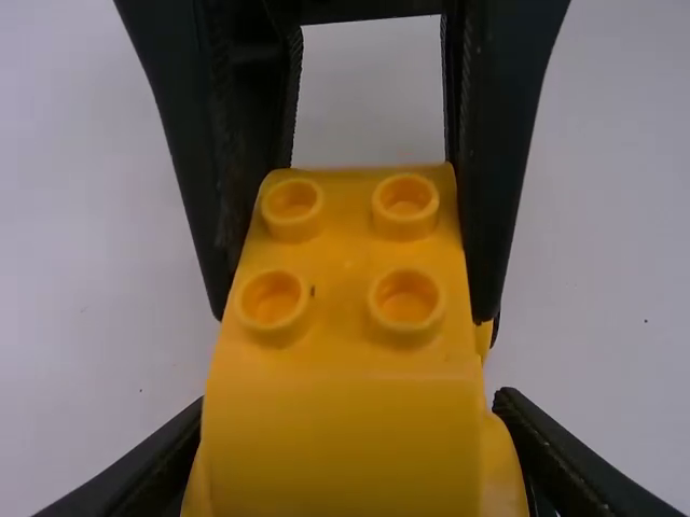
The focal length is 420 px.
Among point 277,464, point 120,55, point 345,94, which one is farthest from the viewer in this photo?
point 120,55

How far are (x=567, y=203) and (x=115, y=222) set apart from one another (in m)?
0.156

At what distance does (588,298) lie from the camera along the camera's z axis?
0.400 feet

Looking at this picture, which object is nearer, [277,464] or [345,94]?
[277,464]

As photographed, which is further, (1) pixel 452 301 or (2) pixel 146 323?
(2) pixel 146 323

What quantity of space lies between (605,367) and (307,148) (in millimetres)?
124

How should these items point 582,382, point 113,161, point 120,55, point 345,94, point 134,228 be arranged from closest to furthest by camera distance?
point 582,382 → point 134,228 → point 113,161 → point 345,94 → point 120,55

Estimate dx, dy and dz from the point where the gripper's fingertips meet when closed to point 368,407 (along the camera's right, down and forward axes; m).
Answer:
(0.001, -0.017, -0.046)

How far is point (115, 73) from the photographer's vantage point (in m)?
0.202

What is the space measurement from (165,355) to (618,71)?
219 millimetres

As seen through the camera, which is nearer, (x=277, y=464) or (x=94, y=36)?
(x=277, y=464)

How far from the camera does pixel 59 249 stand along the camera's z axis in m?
0.139

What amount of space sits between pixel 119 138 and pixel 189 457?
0.152m

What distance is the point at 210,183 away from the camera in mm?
60

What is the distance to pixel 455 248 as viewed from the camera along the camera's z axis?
0.061 meters

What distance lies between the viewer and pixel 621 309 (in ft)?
0.392

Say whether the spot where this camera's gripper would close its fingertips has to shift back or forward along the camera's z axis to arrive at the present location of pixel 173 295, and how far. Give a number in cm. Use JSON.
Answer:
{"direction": "forward", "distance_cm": 3.2}

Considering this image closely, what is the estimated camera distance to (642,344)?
0.113 m

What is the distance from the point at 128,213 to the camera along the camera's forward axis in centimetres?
14.7

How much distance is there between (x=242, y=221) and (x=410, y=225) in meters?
0.026

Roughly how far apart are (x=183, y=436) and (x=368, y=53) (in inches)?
7.61

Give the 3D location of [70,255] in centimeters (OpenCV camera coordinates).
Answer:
(-9.3, -0.2, 13.7)

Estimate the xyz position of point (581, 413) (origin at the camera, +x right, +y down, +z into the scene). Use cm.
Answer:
(5.6, 3.7, 10.3)

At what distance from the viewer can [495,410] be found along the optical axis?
8.3cm

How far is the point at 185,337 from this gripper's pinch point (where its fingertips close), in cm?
5.5

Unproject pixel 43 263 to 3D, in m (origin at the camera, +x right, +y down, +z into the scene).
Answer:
(-0.101, 0.000, 0.136)

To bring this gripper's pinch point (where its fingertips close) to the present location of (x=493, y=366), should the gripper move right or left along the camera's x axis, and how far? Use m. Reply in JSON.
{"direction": "right", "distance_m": 0.036}
